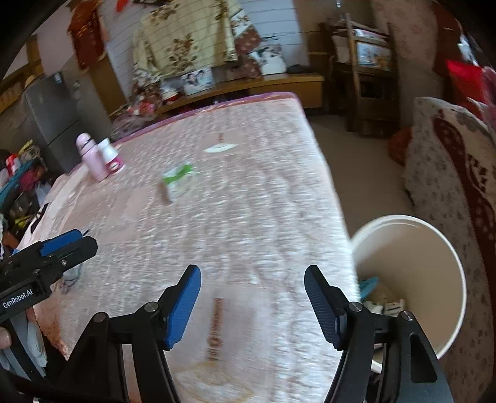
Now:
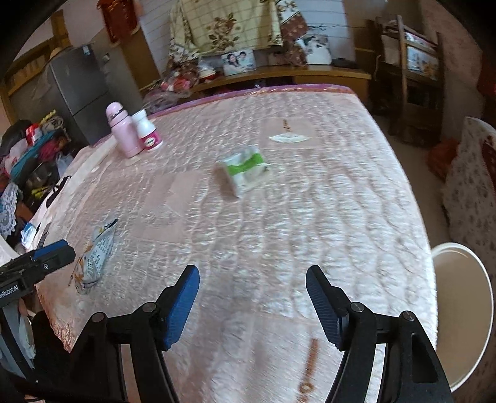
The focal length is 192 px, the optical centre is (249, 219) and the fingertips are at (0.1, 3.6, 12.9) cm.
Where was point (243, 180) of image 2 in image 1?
[175, 187]
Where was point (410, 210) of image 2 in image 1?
[319, 187]
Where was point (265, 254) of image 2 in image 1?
[186, 238]
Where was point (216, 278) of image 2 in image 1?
[153, 260]
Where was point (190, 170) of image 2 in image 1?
[142, 186]
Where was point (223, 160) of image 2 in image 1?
[163, 174]
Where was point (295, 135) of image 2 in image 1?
[225, 145]
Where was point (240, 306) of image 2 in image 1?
[168, 277]
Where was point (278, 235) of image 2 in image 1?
[196, 223]
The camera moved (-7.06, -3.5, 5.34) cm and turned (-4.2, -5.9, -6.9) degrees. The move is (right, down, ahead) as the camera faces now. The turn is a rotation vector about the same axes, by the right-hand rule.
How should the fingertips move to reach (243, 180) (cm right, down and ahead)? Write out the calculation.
In image 1: (175, 187)
Lens distortion: too large to triangulate
Estimated depth ≈ 22.7 cm
Right of the camera = (x - centre x) * depth / focal length = (243 - 249) * 22.7 / 192 = -0.7 cm
Down from the camera = (y - centre y) * depth / focal length = (180 - 219) * 22.7 / 192 = -4.6 cm
Offset = (right, down, depth) - fingertips = (-0.7, -4.6, 22.7) - (0.1, 3.6, 12.9) = (-0.8, -8.2, 9.8) cm
Between the fingers? no
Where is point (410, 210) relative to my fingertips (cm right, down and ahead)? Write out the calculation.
In image 1: (319, 187)
Lens distortion: too large to triangulate
Estimated depth ≈ 16.8 cm
Right of the camera ≈ 19.1 cm
Down from the camera ≈ -1.1 cm
Offset = (right, down, depth) - fingertips = (19.1, -1.1, 16.8) - (0.1, 3.6, 12.9) = (19.0, -4.7, 3.9) cm
Between the fingers? no
